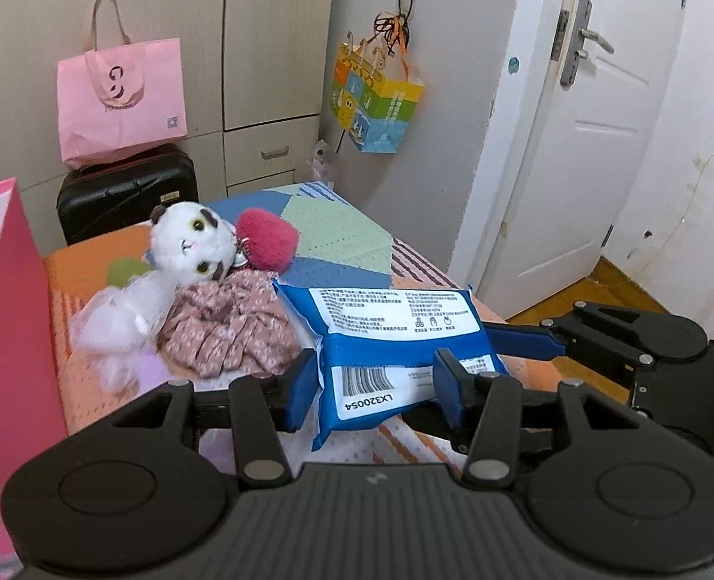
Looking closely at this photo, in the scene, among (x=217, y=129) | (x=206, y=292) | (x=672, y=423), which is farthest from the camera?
(x=217, y=129)

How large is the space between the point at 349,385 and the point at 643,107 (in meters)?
1.383

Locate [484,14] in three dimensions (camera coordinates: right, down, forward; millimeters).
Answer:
(251, -549, 590)

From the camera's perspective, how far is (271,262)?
32.3 centimetres

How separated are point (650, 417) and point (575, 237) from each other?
1.264 meters

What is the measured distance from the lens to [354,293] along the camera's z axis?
7.29 inches

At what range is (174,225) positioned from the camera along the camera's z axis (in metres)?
0.269

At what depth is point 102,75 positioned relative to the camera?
24.76 inches

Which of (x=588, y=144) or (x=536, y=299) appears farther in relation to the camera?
(x=536, y=299)

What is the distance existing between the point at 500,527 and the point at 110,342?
24.2cm

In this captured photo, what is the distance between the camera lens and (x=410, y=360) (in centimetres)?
17.5

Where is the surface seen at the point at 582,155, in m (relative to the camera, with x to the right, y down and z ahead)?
(0.621, -0.367, 0.881)

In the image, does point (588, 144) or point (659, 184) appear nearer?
point (588, 144)

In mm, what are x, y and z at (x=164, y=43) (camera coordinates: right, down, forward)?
(-465, -571, 684)

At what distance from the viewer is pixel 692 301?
1.113m

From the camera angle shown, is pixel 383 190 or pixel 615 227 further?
pixel 615 227

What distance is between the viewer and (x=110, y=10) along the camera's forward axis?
58.3cm

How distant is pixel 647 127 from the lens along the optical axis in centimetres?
100.8

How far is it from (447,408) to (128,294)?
0.215 meters

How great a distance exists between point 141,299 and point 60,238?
3.104ft

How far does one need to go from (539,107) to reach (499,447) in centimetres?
86.1

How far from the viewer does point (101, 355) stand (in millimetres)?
210

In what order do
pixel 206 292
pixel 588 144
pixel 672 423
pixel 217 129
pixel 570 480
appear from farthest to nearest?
pixel 217 129
pixel 588 144
pixel 206 292
pixel 672 423
pixel 570 480
